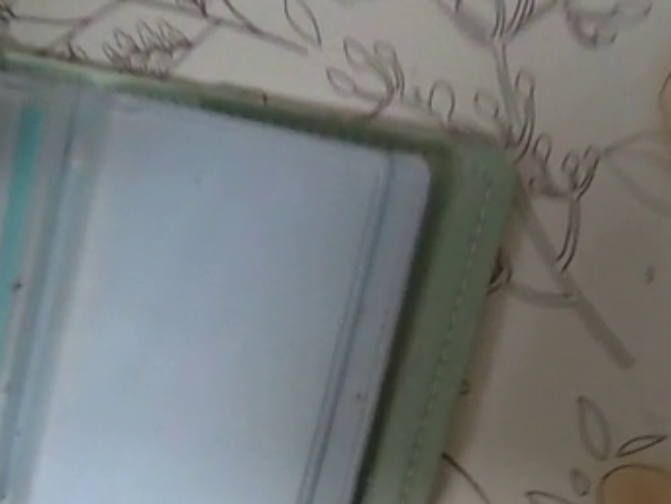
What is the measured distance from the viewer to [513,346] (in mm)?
129

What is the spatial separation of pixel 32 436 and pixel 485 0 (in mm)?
115

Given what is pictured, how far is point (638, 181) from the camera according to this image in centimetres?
12.4

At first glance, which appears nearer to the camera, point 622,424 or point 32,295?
point 622,424

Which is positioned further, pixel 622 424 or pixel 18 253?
pixel 18 253

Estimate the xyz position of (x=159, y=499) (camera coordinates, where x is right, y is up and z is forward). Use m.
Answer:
(-0.033, -0.046, 0.139)

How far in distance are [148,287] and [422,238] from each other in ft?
0.166

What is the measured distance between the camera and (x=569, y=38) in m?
0.127

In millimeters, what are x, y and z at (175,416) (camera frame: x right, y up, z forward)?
(-29, -30, 138)

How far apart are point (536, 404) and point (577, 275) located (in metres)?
0.023

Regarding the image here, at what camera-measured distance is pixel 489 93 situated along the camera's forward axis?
13.0cm

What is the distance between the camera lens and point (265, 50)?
14.1cm

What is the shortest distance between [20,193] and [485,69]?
0.292 feet

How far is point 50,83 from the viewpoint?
14.8 centimetres

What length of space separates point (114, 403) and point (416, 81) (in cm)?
8.0

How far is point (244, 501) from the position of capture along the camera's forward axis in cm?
13.5

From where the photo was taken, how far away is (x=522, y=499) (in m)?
0.128

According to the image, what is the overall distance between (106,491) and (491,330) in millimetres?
77

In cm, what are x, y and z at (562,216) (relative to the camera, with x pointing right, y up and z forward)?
(3.7, 0.6, 12.7)

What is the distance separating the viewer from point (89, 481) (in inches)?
5.59
